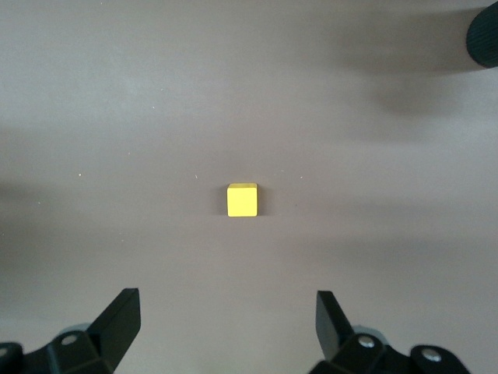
Measured along the approach axis, the fingertips are short of the small bright yellow cube at [241, 194] by 34.8 cm.
